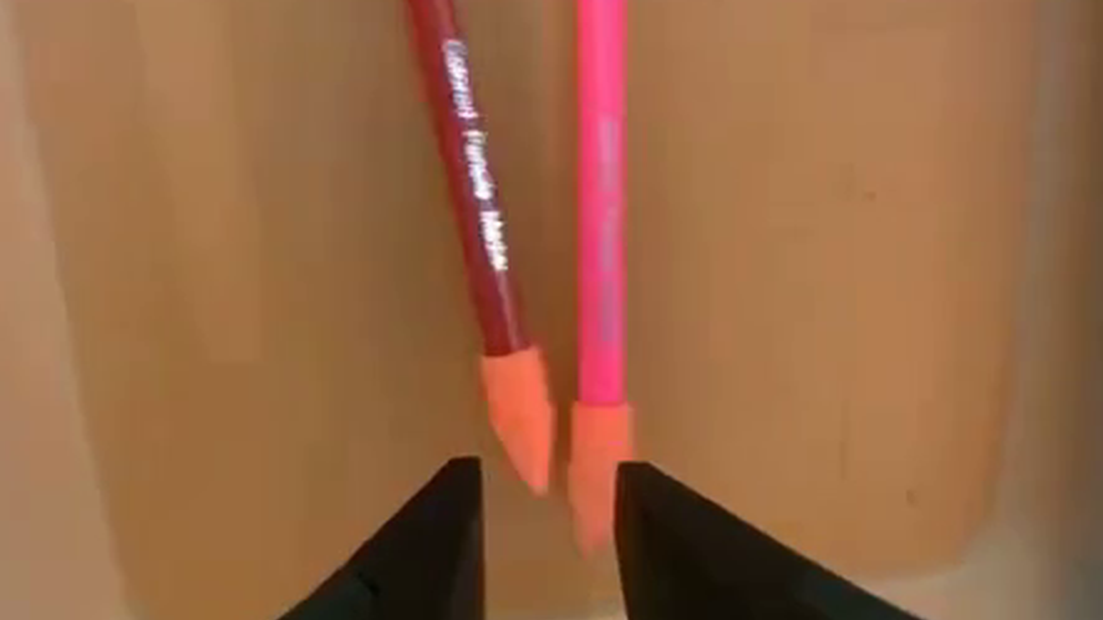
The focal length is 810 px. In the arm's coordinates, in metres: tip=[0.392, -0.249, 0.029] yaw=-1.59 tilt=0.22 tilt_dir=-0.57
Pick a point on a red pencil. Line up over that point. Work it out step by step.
Red pencil: at (466, 148)
Spot straight below the gripper: (510, 443)
Error right in the image ≈ -0.008 m
Error up in the image ≈ 0.049 m
Image right, in the arm's axes = (cos(yaw), sin(yaw)) = (cos(-1.59), sin(-1.59)) = (-0.019, -1.000)
Image up, in the arm's axes = (-sin(yaw), cos(yaw)) = (1.000, -0.019)
Move = error right × image right + error up × image up = -0.008 × (-0.019, -1.000) + 0.049 × (1.000, -0.019) = (0.049, 0.007) m
Target = tip + move = (0.392, -0.249) + (0.049, 0.007) = (0.441, -0.242) m
Length of the move = √(0.049² + 0.007²) = 0.049 m
Lined up before the move (within 0.02 m)? 0.049 ≥ 0.02, so no
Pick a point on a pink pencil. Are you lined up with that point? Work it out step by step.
Pink pencil: at (598, 173)
Spot straight below the gripper: (510, 443)
Error right in the image ≈ 0.015 m
Error up in the image ≈ 0.045 m
Image right, in the arm's axes = (cos(yaw), sin(yaw)) = (cos(-1.59), sin(-1.59)) = (-0.019, -1.000)
Image up, in the arm's axes = (-sin(yaw), cos(yaw)) = (1.000, -0.019)
Move = error right × image right + error up × image up = 0.015 × (-0.019, -1.000) + 0.045 × (1.000, -0.019) = (0.045, -0.016) m
Target = tip + move = (0.392, -0.249) + (0.045, -0.016) = (0.437, -0.265) m
Length of the move = √(0.045² + (-0.016)²) = 0.048 m
Lined up (within 0.02 m)? 0.048 ≥ 0.02, so no
